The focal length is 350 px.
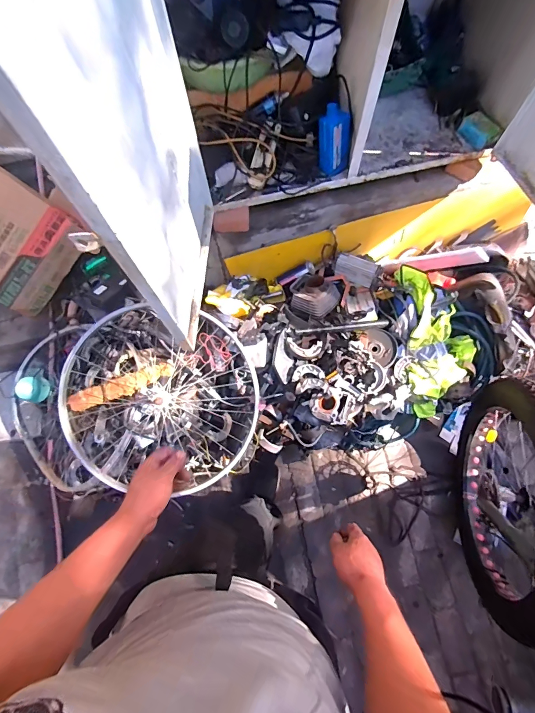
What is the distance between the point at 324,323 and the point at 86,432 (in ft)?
3.10

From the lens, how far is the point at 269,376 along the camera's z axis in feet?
3.70

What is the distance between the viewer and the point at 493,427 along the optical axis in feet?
4.06

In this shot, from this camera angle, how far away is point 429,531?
1.44m

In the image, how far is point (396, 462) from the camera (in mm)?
1500

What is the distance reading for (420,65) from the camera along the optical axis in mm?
1139

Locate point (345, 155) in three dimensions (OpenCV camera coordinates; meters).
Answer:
(0.240, -0.617, 1.073)

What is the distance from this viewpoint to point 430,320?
1152 mm

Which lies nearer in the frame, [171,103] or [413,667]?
[413,667]

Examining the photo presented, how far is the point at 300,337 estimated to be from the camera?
1.13 m

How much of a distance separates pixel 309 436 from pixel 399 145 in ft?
3.38

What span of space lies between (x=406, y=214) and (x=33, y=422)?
1.67 meters

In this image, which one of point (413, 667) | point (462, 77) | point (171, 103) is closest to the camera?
point (413, 667)

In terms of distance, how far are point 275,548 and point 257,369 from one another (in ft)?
2.59

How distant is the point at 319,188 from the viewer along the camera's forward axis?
111.3 cm

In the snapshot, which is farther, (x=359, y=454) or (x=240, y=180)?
(x=359, y=454)

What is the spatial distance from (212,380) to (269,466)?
1.764ft

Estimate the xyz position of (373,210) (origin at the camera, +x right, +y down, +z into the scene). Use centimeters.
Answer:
(36.9, -51.0, 122.4)

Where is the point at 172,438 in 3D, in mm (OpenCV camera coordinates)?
(-307, 267, 1136)

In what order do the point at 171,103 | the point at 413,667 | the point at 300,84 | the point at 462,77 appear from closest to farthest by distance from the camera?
the point at 413,667
the point at 171,103
the point at 300,84
the point at 462,77

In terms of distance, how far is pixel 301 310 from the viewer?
1240 mm

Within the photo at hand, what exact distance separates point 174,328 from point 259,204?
0.58m

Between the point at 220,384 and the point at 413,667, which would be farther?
the point at 220,384
